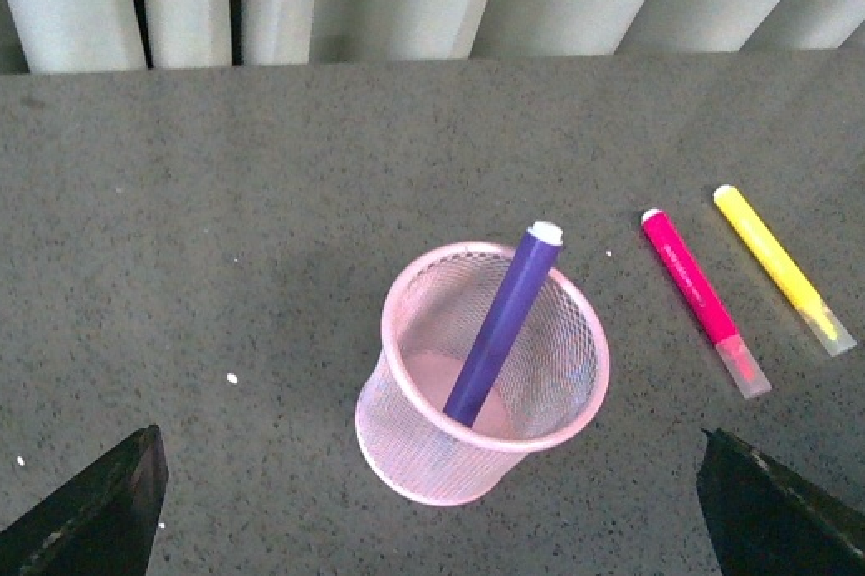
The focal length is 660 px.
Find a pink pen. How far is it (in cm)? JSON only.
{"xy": [668, 241], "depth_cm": 42.2}
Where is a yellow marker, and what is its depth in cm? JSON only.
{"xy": [804, 297], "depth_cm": 42.0}
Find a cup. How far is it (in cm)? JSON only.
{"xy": [442, 463], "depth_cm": 26.0}
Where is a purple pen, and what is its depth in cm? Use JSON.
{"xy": [542, 241], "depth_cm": 25.3}
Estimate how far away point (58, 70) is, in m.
0.433
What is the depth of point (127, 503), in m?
0.086
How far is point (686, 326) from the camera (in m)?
0.401
